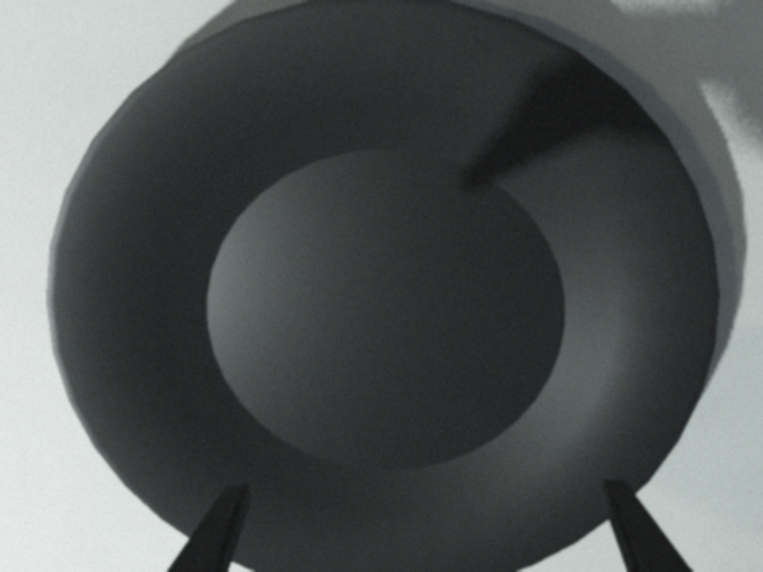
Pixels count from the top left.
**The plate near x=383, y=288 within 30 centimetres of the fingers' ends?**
Yep

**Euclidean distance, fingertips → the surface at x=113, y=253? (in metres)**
Approximately 0.144 metres.

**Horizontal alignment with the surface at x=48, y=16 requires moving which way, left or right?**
Left!

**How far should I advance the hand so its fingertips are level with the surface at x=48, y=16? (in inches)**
Roughly 4.2 inches ahead of the tips.

